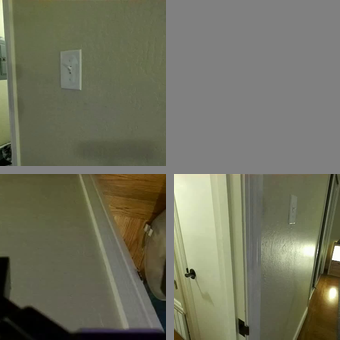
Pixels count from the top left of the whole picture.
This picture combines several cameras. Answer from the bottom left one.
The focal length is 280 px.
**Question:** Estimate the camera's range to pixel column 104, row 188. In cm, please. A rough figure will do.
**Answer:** 158 cm

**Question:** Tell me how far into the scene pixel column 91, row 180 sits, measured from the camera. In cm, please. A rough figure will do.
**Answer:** 114 cm

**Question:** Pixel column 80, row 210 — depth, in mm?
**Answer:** 873 mm

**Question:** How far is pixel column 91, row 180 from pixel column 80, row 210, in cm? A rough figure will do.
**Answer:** 31 cm

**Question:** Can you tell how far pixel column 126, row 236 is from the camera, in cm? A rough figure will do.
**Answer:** 176 cm

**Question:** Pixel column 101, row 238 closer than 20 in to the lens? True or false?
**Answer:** false

